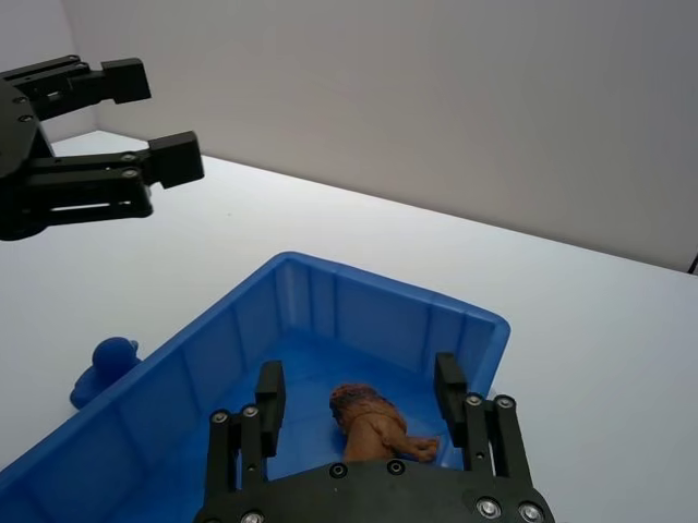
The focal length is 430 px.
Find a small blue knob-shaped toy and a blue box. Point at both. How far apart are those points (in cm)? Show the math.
Small blue knob-shaped toy: at (108, 362), depth ≈ 29.3 cm
Blue box: at (371, 317), depth ≈ 32.1 cm
Offset across the image ≈ 18.4 cm
Depth offset = 32.1 - 29.3 = 2.8 cm
Straight-line distance = √(offset across the image² + depth offset²) = √(18.4² + 2.8²) = 18.6 cm
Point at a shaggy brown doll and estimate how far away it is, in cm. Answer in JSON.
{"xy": [371, 421], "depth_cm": 25.3}
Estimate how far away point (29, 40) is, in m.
0.67
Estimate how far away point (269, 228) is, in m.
0.52
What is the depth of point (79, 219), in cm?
15.7
